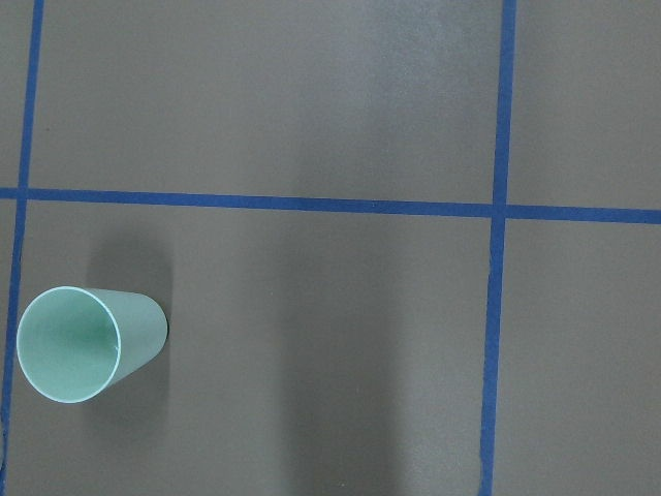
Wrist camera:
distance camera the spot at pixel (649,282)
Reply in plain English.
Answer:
Seen from the camera, the spot at pixel (649,282) lies at a depth of 34.0 cm.
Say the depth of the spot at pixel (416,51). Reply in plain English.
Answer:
Judging by eye, the spot at pixel (416,51) is 36.9 cm from the camera.
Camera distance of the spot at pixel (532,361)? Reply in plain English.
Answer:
The camera is separated from the spot at pixel (532,361) by 35.1 cm.
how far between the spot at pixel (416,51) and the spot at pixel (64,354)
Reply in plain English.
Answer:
A straight line from the spot at pixel (416,51) to the spot at pixel (64,354) would be 35.5 cm long.
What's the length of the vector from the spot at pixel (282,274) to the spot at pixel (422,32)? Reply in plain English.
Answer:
The actual distance between the spot at pixel (282,274) and the spot at pixel (422,32) is close to 21.8 cm.
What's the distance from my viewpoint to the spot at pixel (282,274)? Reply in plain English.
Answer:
Along the camera's viewing axis, the spot at pixel (282,274) is 38.2 cm out.
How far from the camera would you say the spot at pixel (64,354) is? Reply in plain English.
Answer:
The depth at the spot at pixel (64,354) is 35.8 cm.
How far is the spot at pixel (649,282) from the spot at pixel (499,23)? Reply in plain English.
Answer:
Going straight from the spot at pixel (649,282) to the spot at pixel (499,23) covers 22.0 cm.
